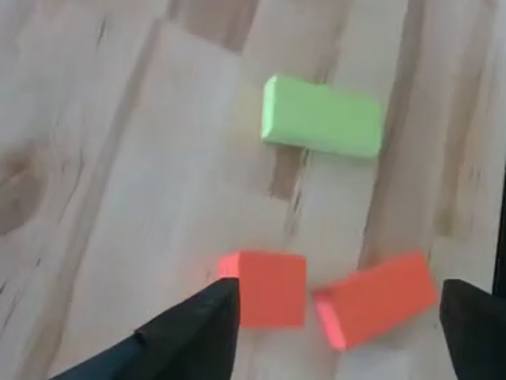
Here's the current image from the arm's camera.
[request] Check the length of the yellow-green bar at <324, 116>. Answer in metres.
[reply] Maybe 0.065 m.
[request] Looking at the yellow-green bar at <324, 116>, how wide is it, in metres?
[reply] 0.032 m wide.
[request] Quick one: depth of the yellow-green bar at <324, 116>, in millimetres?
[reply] Looks like 221 mm.
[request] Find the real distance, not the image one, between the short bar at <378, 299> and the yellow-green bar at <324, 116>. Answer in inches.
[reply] About 3.6 in, straight-line.
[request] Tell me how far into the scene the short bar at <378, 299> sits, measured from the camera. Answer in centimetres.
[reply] Maybe 21.3 cm.
